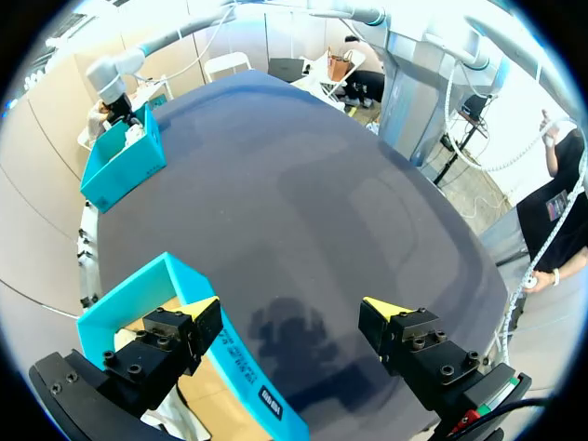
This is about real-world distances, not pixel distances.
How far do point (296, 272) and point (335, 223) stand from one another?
0.441 feet

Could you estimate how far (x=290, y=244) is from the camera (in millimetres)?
395

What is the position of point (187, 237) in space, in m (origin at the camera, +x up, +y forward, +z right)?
(-0.038, 0.400, -0.242)

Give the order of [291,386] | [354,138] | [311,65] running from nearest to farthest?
1. [291,386]
2. [354,138]
3. [311,65]

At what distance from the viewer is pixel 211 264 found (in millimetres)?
371

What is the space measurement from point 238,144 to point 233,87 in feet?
1.744

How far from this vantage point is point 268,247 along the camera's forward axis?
0.390 metres

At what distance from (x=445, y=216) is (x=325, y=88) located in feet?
5.900

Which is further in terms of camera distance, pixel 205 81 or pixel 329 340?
pixel 205 81

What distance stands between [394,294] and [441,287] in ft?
0.447

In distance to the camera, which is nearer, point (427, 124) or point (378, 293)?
point (378, 293)

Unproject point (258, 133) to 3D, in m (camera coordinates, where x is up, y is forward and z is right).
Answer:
(0.278, 0.579, -0.113)

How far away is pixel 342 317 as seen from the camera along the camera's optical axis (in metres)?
0.321

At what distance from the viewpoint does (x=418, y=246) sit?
38.9cm

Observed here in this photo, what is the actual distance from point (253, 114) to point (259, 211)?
43.2cm

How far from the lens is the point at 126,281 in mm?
208

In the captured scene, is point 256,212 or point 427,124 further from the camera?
point 427,124

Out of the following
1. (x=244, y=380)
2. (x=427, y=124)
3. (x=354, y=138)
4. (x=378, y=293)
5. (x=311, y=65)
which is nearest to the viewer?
(x=244, y=380)

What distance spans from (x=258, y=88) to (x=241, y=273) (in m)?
0.843

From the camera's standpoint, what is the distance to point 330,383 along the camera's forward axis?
0.258m

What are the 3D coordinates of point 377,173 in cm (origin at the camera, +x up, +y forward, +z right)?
(12.9, 49.4, 22.7)

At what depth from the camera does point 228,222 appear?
41.9 centimetres

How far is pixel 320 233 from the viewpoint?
40.7cm
